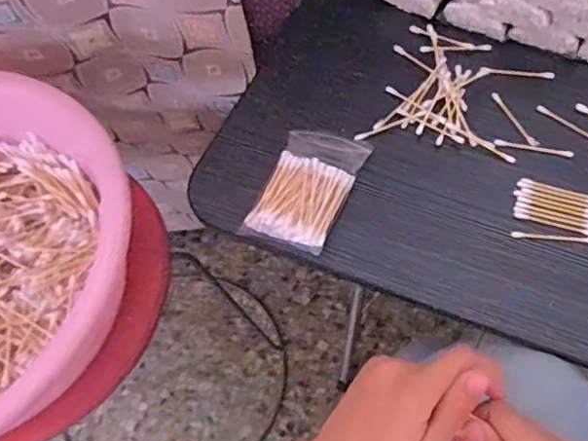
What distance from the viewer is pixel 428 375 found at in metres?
0.290

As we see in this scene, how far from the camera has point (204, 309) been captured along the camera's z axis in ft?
3.228

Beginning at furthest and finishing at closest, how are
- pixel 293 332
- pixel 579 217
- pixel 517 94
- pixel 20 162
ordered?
pixel 293 332
pixel 20 162
pixel 517 94
pixel 579 217

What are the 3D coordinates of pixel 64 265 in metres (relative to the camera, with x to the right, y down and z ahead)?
(-0.189, 0.040, 0.528)

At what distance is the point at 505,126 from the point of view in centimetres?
47.6

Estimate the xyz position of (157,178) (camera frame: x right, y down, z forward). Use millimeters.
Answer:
(-187, -58, 863)

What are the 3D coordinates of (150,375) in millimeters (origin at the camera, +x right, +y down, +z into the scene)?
(-222, 253, 953)

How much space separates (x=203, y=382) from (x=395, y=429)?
691 millimetres

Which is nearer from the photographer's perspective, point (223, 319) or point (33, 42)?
point (33, 42)

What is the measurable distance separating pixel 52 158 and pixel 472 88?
1.277ft

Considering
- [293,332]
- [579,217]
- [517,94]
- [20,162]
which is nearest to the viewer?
[579,217]

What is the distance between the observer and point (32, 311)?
50.9cm

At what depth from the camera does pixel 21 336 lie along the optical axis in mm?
507

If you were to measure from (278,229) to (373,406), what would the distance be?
19.2 centimetres

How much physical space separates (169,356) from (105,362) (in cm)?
45.6

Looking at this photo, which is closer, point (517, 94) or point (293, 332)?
point (517, 94)

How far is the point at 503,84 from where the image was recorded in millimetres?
491

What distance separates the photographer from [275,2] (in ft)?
1.884

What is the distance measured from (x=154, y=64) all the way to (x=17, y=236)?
0.217 metres

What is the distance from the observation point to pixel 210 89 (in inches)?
25.89

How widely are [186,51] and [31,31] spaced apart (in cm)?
13.0

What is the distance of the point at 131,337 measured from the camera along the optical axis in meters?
0.529
